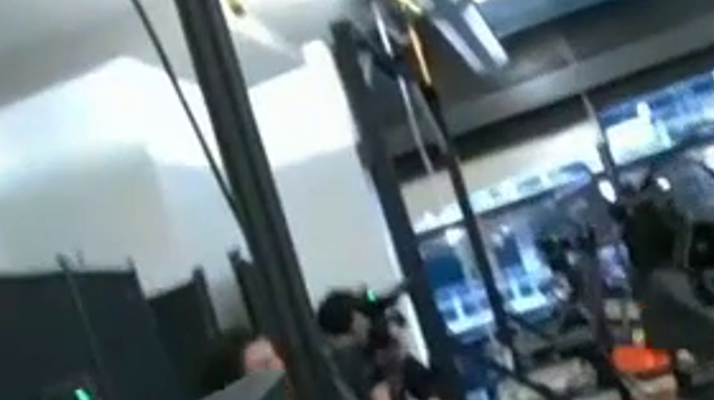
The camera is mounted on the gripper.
### Quick check: how far is pixel [159, 240] from pixel [62, 324], in cm? Leave out the unit.
96

### Determine whether pixel [62, 324] is positioned farther from the camera than pixel [159, 240]. (Y/N)
N

### What distance is pixel [154, 289] from the camera at, in cm? Leave out the unit.
422

### What is the distance between pixel [3, 375] and pixel [192, 261], measured point to point, in cm? Leave out the unit.
138

### Pixel [3, 391] is how far from pixel [284, 98], in cm? Leave out the unit.
219

### Between pixel [192, 261] and pixel [3, 391], which is at greater depth?
pixel [192, 261]

### Please tell me the depth of pixel [3, 375] as seen from the camera. Measure in cm. Leave out the unit.
301

